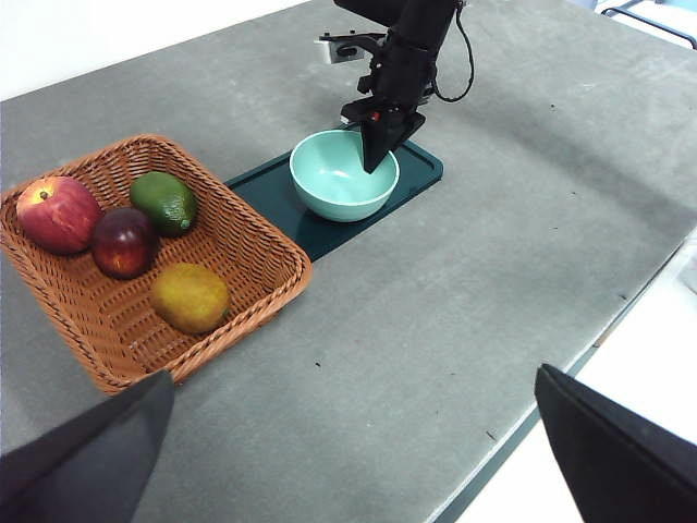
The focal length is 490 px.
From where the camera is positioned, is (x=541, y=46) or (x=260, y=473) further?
(x=541, y=46)

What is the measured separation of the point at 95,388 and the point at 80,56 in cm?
56.4

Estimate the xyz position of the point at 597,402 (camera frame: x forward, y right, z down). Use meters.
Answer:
(0.099, 0.048, 0.028)

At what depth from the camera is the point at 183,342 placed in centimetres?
44.7

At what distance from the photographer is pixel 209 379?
1.420 ft

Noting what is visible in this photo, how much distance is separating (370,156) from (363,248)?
115 mm

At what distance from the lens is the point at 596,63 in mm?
833

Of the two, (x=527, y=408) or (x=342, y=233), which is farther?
(x=342, y=233)

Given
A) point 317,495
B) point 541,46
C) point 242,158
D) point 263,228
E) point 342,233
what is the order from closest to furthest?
point 317,495
point 263,228
point 342,233
point 242,158
point 541,46

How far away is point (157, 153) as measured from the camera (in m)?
0.560

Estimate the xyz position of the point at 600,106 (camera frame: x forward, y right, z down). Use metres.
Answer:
(0.747, 0.366, -0.235)

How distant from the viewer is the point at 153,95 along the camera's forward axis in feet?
2.408

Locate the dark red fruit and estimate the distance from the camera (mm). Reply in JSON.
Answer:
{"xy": [123, 241], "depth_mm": 457}

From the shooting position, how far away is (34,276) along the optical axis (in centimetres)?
42.6

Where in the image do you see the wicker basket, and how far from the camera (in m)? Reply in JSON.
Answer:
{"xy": [256, 245], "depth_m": 0.479}

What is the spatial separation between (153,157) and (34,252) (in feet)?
0.538

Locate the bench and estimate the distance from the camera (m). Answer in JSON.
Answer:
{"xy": [457, 283], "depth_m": 0.510}

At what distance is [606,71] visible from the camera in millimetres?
817

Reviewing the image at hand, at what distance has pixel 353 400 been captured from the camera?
42.3cm

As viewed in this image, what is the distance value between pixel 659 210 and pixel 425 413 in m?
0.401
